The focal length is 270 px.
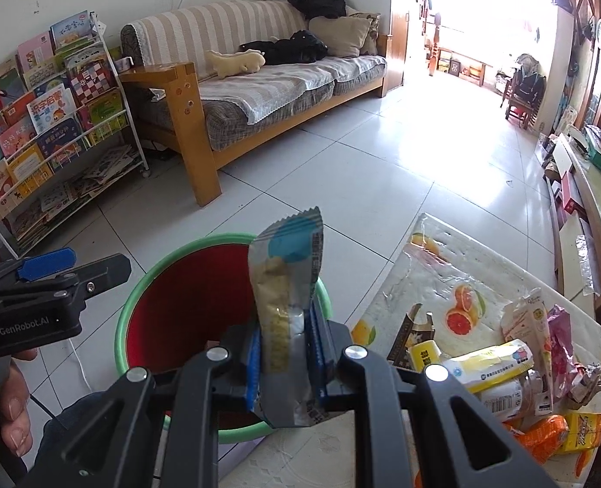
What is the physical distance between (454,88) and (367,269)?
3249 millimetres

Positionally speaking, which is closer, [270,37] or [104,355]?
[104,355]

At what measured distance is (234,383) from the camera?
0.070m

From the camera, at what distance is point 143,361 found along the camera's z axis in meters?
0.256

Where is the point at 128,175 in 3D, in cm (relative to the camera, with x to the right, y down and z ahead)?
(-97.0, -38.3, 124.4)

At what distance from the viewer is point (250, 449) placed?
20.1cm

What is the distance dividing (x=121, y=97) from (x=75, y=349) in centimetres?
107.9

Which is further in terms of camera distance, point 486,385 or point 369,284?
point 369,284

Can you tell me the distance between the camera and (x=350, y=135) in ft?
4.827

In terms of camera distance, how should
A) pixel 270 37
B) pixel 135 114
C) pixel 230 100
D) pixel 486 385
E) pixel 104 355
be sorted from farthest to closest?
1. pixel 270 37
2. pixel 135 114
3. pixel 230 100
4. pixel 104 355
5. pixel 486 385

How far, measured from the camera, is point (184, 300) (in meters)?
0.347

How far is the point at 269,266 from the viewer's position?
10.8cm

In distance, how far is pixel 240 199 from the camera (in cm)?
109.0

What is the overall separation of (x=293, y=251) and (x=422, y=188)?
4.049ft

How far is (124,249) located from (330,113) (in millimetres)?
1520

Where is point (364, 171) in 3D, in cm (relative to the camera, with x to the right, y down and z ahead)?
(31.1, -34.8, 122.9)

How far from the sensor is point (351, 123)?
1.587 metres

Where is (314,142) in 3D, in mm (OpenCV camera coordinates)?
(84, -559, 1401)

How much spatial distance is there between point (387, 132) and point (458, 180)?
555 mm

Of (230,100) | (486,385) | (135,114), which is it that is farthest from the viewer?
(135,114)

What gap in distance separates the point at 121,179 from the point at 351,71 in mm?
1530

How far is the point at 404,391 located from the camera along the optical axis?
0.066 meters

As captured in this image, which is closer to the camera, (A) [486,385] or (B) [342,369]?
(B) [342,369]
